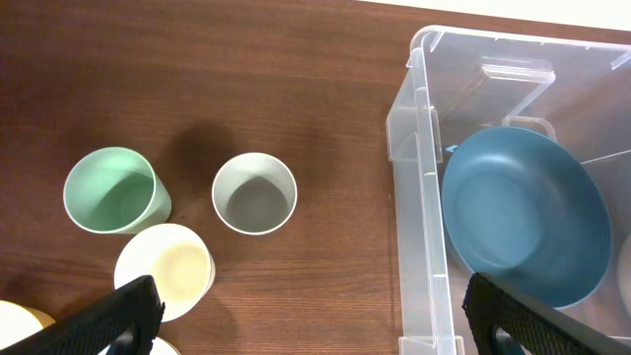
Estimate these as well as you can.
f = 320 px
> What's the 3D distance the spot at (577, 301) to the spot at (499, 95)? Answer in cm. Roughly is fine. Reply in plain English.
It comes to 24 cm.
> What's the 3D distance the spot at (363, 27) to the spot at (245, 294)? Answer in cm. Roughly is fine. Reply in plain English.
It comes to 40 cm.
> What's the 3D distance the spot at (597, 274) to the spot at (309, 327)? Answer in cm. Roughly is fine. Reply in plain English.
It comes to 31 cm.
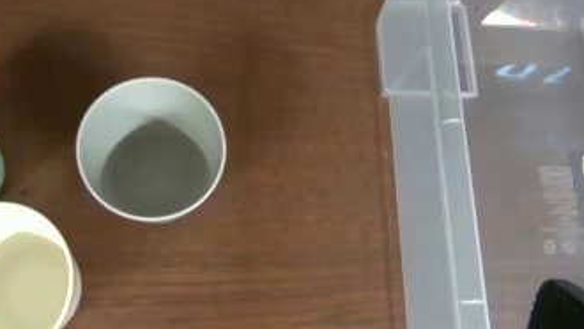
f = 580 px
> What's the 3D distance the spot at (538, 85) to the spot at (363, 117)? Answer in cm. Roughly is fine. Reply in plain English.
It comes to 14 cm.
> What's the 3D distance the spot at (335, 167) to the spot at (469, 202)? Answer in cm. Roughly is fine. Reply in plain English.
It comes to 15 cm.
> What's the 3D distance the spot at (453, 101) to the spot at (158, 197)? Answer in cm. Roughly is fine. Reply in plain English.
It comes to 19 cm.
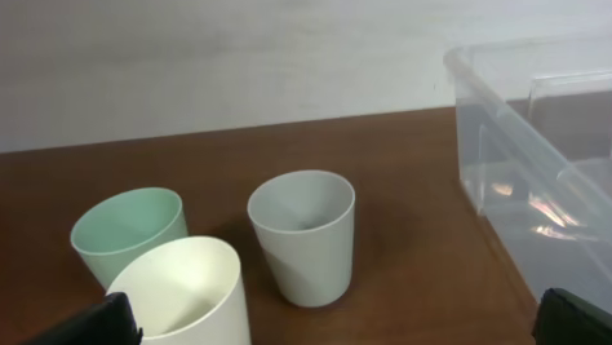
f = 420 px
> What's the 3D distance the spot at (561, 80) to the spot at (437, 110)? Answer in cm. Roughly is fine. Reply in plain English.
It comes to 22 cm.
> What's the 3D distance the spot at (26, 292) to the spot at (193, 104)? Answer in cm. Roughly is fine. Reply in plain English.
It comes to 33 cm.
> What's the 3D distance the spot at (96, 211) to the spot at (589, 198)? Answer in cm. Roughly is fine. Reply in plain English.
It comes to 32 cm.
